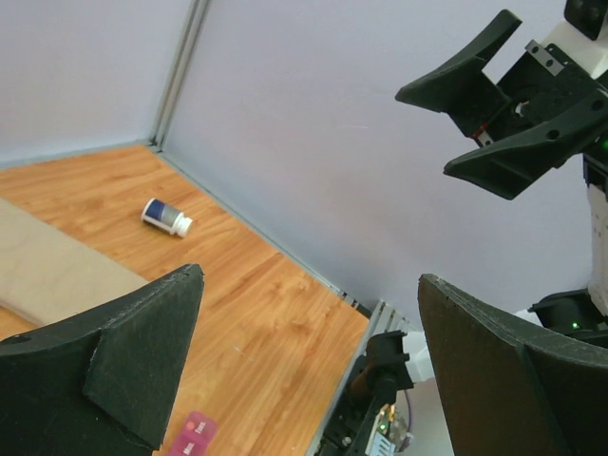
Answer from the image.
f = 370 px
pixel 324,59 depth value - 78 centimeters
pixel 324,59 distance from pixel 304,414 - 68 centimeters
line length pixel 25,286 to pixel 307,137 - 60 centimeters
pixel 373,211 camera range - 85 centimeters
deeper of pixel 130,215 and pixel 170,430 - pixel 130,215
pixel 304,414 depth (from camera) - 58 centimeters
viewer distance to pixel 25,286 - 49 centimeters
